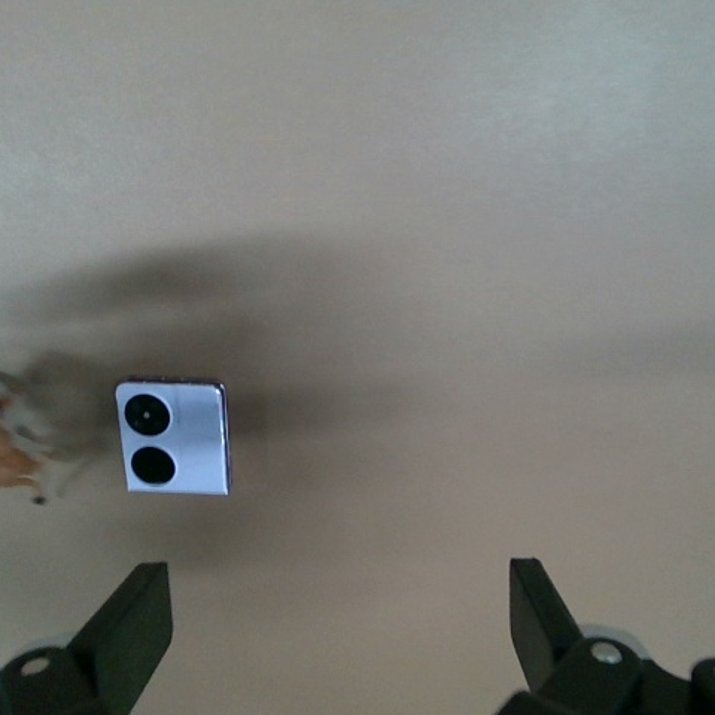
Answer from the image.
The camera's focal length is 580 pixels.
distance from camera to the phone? roughly 39.9 cm
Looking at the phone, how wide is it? roughly 7.6 cm
